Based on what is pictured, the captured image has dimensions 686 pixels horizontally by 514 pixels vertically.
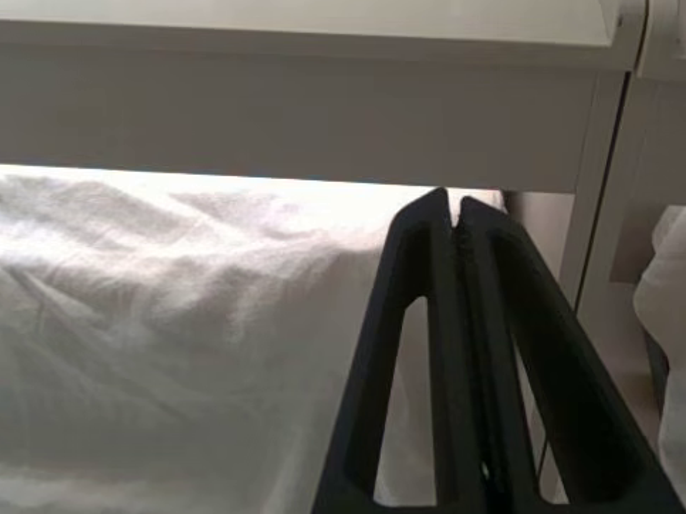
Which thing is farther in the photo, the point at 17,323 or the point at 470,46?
the point at 17,323

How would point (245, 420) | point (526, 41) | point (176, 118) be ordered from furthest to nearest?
point (245, 420)
point (176, 118)
point (526, 41)

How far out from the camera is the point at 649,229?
2.862 feet

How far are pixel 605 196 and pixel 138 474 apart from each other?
20.36 inches

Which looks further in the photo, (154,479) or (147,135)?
(154,479)

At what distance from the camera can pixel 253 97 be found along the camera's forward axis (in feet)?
1.710

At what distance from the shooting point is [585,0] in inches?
20.18

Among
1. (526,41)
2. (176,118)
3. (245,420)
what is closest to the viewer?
(526,41)

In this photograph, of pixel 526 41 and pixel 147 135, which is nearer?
pixel 526 41

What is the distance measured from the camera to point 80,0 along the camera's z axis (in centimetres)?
51.7

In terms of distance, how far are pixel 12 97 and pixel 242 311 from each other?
1.035 ft

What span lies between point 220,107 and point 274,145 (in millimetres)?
39

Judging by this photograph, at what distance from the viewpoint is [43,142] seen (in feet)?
1.835

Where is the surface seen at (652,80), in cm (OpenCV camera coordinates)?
(16.7, -9.5, 49.2)

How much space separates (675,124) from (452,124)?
12.3 cm

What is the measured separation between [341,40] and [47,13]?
161 millimetres

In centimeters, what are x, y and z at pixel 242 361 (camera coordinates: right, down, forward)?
(-8.7, 9.1, 81.2)

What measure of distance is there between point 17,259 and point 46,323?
2.48 inches

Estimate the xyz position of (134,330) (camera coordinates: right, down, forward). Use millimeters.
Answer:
(-183, 64, 820)

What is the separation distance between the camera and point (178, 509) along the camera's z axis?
0.844 metres

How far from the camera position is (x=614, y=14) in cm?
47.2

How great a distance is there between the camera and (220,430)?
2.749ft

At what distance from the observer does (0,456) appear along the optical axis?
2.875 ft
